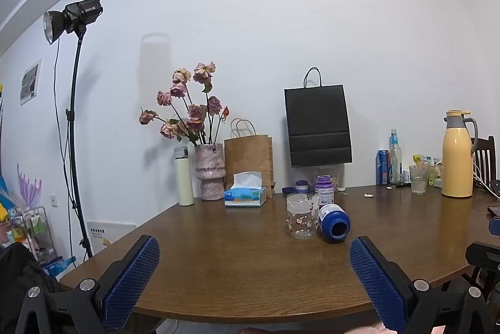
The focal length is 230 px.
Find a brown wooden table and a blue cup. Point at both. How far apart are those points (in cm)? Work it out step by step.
Brown wooden table: pixel (240, 267), depth ~ 36.6 cm
Blue cup: pixel (333, 223), depth ~ 41.7 cm
Offset in the image plane ~ 19.0 cm
Depth offset = 41.7 - 36.6 = 5.1 cm
Total distance = sqrt(offset in the image plane**2 + depth offset**2) = sqrt(19.0**2 + 5.1**2) = 19.7 cm
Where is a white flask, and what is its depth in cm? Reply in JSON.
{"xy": [184, 176], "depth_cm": 86.3}
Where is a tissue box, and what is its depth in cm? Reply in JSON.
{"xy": [244, 193], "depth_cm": 79.0}
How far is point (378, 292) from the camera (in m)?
0.074
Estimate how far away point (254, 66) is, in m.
0.983
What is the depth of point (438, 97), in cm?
91.6
